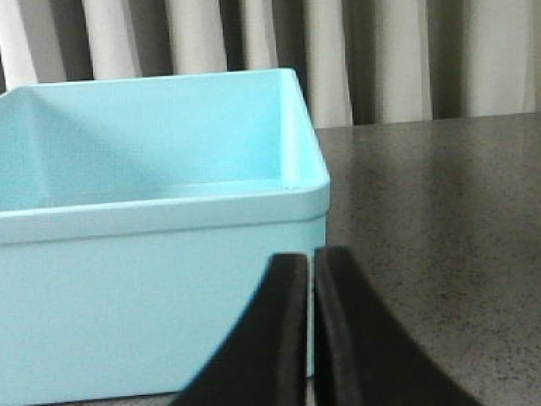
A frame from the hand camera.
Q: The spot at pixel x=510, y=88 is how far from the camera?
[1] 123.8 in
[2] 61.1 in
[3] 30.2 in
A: 3
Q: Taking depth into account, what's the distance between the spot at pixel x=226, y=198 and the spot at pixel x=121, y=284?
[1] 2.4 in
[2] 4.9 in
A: 1
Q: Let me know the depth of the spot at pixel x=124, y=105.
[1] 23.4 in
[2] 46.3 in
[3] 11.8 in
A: 1
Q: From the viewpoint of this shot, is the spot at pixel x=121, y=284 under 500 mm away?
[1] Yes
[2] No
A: 1
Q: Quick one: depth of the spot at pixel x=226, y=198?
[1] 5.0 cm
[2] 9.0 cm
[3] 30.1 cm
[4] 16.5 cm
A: 3
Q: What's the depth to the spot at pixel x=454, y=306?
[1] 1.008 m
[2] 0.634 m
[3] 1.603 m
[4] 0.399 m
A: 4
